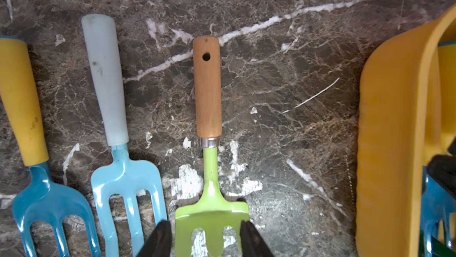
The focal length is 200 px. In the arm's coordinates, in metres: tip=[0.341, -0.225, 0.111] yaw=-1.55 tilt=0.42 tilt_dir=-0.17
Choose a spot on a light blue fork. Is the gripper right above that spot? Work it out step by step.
Light blue fork: pixel (126, 176)
Going straight down, the gripper lands at: (197, 169)
Offset right in the image ≈ -0.065 m
Offset up in the image ≈ -0.003 m
Image right, in the arm's axes = (cos(yaw), sin(yaw)) = (cos(-1.55), sin(-1.55)) = (0.021, -1.000)
Image up, in the arm's axes = (-sin(yaw), cos(yaw)) = (1.000, 0.021)
Move = offset right × image right + offset up × image up = -0.065 × (0.021, -1.000) + (-0.003) × (1.000, 0.021) = (-0.004, 0.065) m
Goal = tip + move = (0.341, -0.225) + (-0.004, 0.065) = (0.337, -0.160) m
Distance to move = √((-0.004)² + 0.065²) = 0.065 m
Lined up (within 0.02 m)? 0.065 ≥ 0.02, so no
